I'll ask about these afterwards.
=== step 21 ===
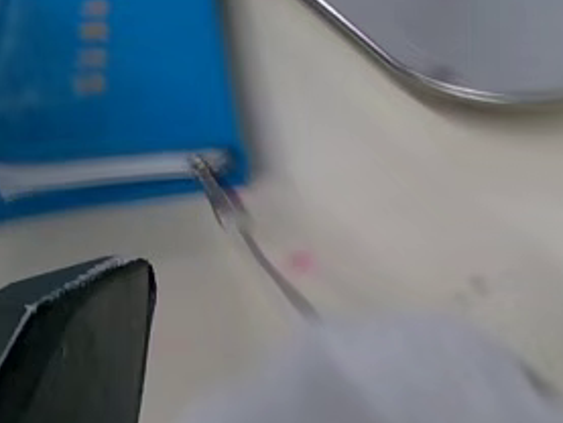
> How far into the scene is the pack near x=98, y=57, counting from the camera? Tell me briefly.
I'd say 27.6 cm.
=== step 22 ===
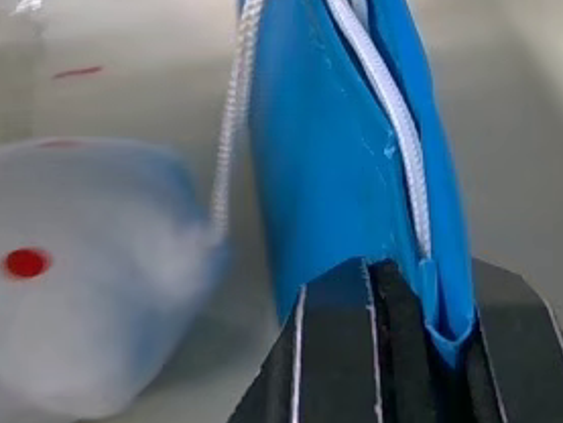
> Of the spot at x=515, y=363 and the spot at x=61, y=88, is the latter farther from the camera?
yes
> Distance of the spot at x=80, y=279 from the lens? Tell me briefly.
14.3 cm or so.
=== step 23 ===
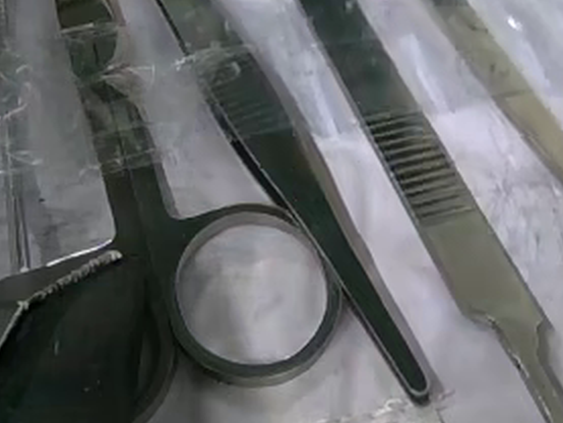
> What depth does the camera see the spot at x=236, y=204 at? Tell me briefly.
I'd say 11.7 cm.
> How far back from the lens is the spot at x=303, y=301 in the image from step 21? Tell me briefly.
I'd say 21.5 cm.
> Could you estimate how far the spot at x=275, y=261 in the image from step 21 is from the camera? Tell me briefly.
Roughly 22.9 cm.
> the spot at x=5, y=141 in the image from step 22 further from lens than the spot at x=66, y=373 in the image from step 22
yes
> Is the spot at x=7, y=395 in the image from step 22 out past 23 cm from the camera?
no
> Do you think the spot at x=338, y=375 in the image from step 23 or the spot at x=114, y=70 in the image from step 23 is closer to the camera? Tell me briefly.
That would be the spot at x=338, y=375 in the image from step 23.
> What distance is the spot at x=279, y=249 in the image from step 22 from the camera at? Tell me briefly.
Approximately 17.6 cm.
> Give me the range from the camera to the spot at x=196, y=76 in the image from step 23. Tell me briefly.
Its depth is about 13.5 cm.
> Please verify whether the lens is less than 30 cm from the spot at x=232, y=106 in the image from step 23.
yes
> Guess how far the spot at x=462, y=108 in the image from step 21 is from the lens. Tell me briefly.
27.5 cm, roughly.
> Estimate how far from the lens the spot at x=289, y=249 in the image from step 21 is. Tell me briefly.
I'd say 23.2 cm.
